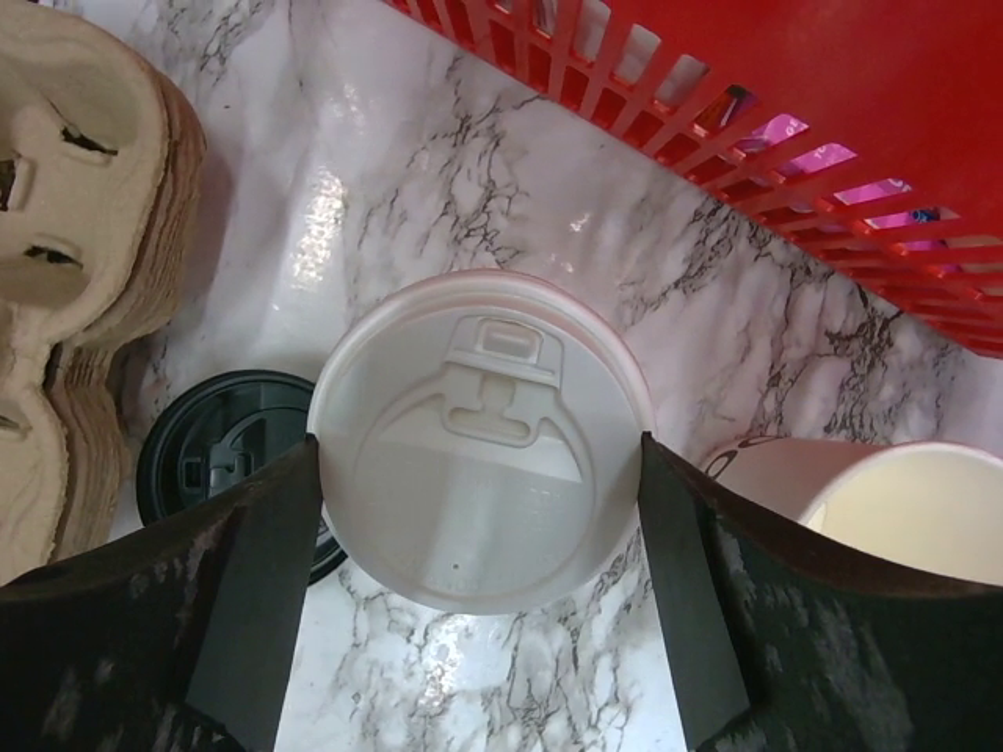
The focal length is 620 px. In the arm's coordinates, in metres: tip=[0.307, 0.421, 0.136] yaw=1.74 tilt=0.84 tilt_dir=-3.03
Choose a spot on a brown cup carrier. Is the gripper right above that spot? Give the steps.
Brown cup carrier: at (102, 141)
Where the gripper would land: (480, 460)
Gap right in the image ~ -0.137 m
Gap up in the image ~ 0.107 m
Image right, in the arm's axes = (cos(yaw), sin(yaw)) = (cos(1.74), sin(1.74)) = (-0.168, 0.986)
Image up, in the arm's axes = (-sin(yaw), cos(yaw)) = (-0.986, -0.168)
Move = gap right * image right + gap up * image up = -0.137 * (-0.168, 0.986) + 0.107 * (-0.986, -0.168) = (-0.082, -0.153) m
Goal = tip + move = (0.307, 0.421) + (-0.082, -0.153) = (0.225, 0.268) m
Length of the move = sqrt((-0.082)**2 + (-0.153)**2) = 0.174 m
Lined up (within 0.02 m)? 0.174 >= 0.02, so no
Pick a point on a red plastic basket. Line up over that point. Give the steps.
Red plastic basket: at (889, 82)
Where the gripper would land: (480, 460)
Gap right in the image ~ 0.084 m
Gap up in the image ~ 0.079 m
Image right, in the arm's axes = (cos(yaw), sin(yaw)) = (cos(1.74), sin(1.74)) = (-0.168, 0.986)
Image up, in the arm's axes = (-sin(yaw), cos(yaw)) = (-0.986, -0.168)
Move = gap right * image right + gap up * image up = 0.084 * (-0.168, 0.986) + 0.079 * (-0.986, -0.168) = (-0.092, 0.070) m
Goal = tip + move = (0.307, 0.421) + (-0.092, 0.070) = (0.215, 0.491) m
Length of the move = sqrt((-0.092)**2 + 0.070**2) = 0.116 m
Lined up to begin with (within 0.02 m)? 0.116 >= 0.02, so no
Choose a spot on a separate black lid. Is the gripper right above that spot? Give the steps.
Separate black lid: at (231, 423)
Where the gripper would land: (480, 460)
Gap right in the image ~ -0.102 m
Gap up in the image ~ -0.002 m
Image right, in the arm's axes = (cos(yaw), sin(yaw)) = (cos(1.74), sin(1.74)) = (-0.168, 0.986)
Image up, in the arm's axes = (-sin(yaw), cos(yaw)) = (-0.986, -0.168)
Move = gap right * image right + gap up * image up = -0.102 * (-0.168, 0.986) + (-0.002) * (-0.986, -0.168) = (0.019, -0.100) m
Goal = tip + move = (0.307, 0.421) + (0.019, -0.100) = (0.326, 0.321) m
Length of the move = sqrt(0.019**2 + (-0.100)**2) = 0.102 m
Lined up (within 0.02 m)? 0.102 >= 0.02, so no
